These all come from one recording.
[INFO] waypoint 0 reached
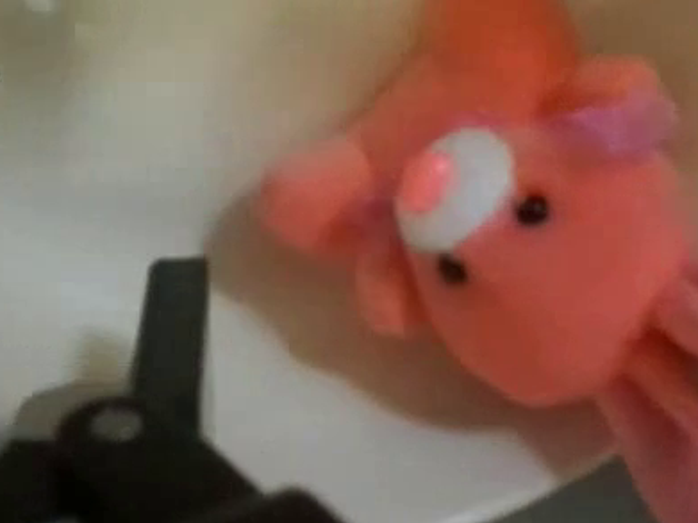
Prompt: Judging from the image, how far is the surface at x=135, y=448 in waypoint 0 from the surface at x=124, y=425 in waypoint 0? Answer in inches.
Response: Roughly 0.2 in

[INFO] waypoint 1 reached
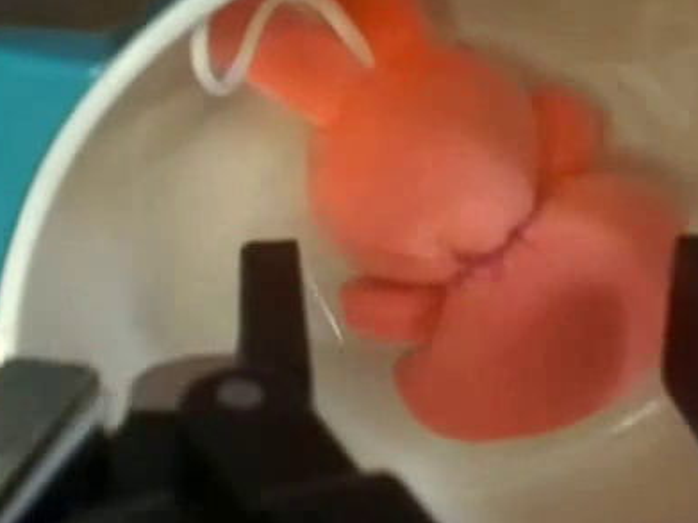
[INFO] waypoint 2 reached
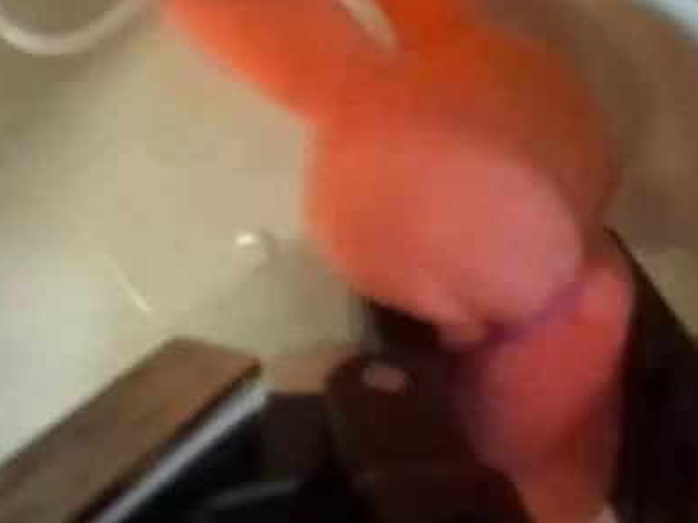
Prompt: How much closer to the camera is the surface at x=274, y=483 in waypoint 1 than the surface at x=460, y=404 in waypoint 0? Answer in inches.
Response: 3.4 in

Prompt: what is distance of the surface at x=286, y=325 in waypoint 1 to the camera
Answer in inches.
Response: Roughly 5.4 in

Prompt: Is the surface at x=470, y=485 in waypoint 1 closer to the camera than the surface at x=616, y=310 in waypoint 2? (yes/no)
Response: No

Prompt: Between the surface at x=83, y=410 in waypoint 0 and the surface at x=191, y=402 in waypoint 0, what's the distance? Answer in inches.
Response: Roughly 0.4 in

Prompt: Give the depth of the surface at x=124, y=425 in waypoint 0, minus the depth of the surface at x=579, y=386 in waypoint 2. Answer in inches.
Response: -1.0 in

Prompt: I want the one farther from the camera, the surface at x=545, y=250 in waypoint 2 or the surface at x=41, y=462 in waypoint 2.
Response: The surface at x=545, y=250 in waypoint 2

